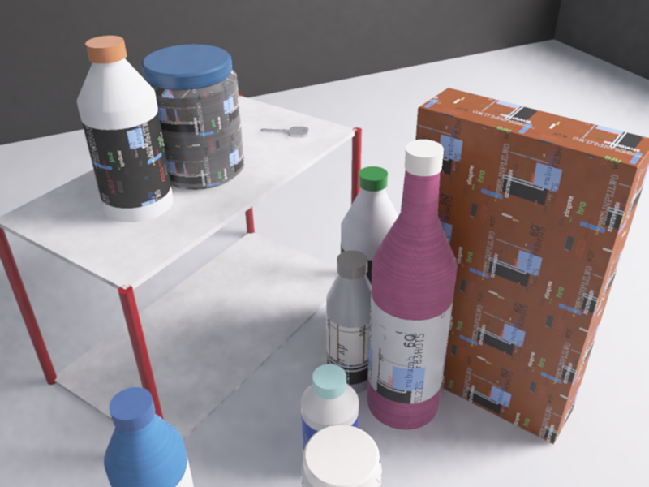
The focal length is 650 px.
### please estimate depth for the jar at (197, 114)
592 mm

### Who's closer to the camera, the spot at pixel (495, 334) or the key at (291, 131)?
The spot at pixel (495, 334)

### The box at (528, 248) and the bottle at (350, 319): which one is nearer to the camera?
The box

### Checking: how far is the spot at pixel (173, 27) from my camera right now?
1221 mm

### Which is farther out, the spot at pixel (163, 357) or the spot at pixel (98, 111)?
The spot at pixel (163, 357)

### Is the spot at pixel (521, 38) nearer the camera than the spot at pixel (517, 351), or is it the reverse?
The spot at pixel (517, 351)

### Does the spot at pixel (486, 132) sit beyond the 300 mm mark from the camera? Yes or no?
Yes

